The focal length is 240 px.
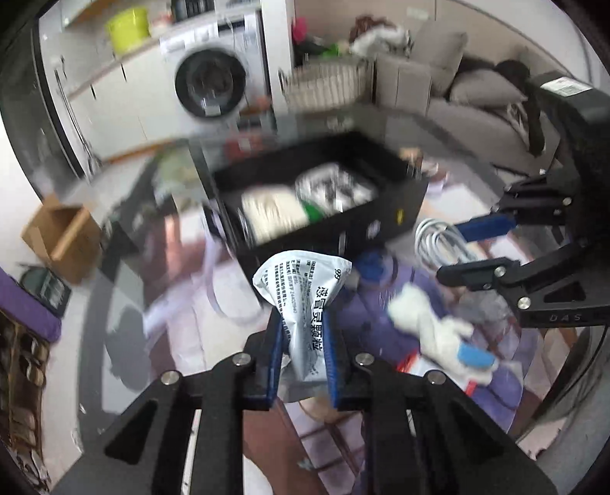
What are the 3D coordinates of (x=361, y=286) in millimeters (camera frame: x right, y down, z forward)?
(49, 34, 202)

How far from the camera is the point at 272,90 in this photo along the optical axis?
1123mm

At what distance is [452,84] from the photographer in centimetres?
87.9

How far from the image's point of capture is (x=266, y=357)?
0.258 feet

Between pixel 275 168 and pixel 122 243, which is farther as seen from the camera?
pixel 122 243

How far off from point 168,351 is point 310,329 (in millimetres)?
147

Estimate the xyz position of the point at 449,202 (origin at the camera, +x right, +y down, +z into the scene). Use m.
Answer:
(0.188, -0.059, 0.264)

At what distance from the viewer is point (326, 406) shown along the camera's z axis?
0.141m

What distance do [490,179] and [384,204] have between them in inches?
12.98

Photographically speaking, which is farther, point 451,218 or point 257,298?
point 451,218

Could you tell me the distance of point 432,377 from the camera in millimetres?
62

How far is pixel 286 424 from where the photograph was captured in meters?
0.133

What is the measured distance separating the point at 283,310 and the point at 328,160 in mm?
207

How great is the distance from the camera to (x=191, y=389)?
0.207 feet

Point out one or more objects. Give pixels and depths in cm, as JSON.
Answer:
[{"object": "black box", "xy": [383, 224], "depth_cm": 19.8}, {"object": "white plush toy", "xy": [433, 328], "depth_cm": 15.4}, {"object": "white printed pouch", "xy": [306, 289], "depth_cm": 12.0}, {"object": "sofa", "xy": [482, 112], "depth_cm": 87.3}]

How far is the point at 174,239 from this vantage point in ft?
0.826

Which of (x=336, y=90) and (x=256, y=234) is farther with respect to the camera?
(x=336, y=90)

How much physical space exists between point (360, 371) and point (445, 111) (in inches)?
51.79
